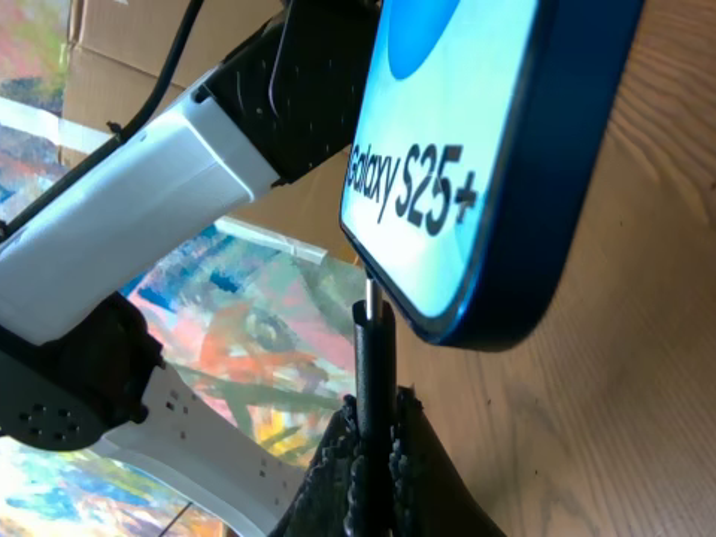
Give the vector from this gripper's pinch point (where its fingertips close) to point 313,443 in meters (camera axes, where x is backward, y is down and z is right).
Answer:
(-1.209, 0.437, -0.119)

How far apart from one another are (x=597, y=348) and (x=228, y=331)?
2.849ft

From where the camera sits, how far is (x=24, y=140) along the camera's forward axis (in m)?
0.869

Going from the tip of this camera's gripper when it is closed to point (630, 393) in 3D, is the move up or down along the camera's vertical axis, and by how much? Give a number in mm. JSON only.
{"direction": "down", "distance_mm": 53}

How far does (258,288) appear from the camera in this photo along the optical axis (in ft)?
3.382

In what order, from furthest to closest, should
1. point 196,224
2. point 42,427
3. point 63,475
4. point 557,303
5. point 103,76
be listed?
point 63,475
point 103,76
point 557,303
point 42,427
point 196,224

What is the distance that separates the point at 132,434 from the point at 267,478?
0.117 meters

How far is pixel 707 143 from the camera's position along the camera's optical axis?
13.34 inches

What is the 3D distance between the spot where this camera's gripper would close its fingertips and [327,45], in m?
0.149

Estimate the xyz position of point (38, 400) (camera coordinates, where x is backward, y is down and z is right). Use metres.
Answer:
(-0.274, 0.075, -0.181)

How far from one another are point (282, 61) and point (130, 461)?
280 millimetres

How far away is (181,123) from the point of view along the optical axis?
0.208 m

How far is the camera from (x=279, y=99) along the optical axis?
198 millimetres

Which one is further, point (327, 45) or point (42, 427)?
point (42, 427)

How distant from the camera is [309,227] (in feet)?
3.067

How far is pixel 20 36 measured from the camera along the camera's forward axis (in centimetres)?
78.0

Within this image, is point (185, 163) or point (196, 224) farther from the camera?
point (196, 224)

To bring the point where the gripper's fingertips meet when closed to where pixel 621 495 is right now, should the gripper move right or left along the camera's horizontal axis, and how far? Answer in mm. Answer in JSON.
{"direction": "right", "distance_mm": 173}

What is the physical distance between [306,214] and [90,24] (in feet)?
1.490

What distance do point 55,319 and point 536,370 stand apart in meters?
0.372

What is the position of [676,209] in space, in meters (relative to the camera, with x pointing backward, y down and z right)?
(-0.346, -0.043, 0.232)

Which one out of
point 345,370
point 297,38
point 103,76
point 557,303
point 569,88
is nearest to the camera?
point 569,88

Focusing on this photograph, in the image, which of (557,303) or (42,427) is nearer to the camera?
(42,427)

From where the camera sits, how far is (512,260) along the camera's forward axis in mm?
38

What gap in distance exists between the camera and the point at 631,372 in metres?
0.339

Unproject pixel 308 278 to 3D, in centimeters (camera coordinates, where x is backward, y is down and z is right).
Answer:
(-101.8, 2.0, -10.4)

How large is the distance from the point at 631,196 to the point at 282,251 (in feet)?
2.295
